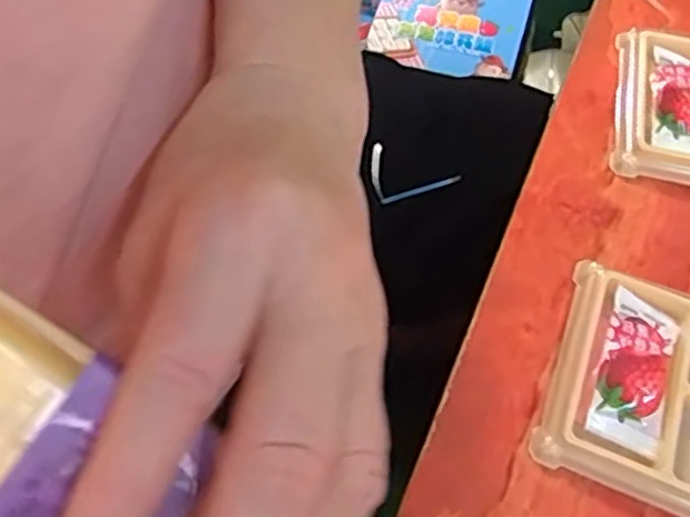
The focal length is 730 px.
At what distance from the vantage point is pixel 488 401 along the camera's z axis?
27.3cm

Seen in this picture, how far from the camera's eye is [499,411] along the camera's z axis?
27.1 centimetres

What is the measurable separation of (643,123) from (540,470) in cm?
15.7

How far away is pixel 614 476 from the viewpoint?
0.257 meters

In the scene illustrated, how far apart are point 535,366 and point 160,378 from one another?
17.2cm

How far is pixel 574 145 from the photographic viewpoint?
32.2cm

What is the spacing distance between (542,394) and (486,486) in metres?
0.039

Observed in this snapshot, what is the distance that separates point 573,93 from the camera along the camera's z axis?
0.332 m

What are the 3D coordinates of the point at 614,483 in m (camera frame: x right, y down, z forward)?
(0.092, 0.075, 0.259)

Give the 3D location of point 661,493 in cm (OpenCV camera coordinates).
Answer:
(10.5, 7.7, 25.4)

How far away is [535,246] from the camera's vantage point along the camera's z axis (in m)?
0.300

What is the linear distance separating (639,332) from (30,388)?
21.1 centimetres

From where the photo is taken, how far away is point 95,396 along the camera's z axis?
0.156 m

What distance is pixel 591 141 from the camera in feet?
1.056

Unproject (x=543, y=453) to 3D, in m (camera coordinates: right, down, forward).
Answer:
(0.069, 0.066, 0.262)

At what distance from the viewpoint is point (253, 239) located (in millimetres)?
155

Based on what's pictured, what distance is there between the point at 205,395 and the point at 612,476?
0.166 meters
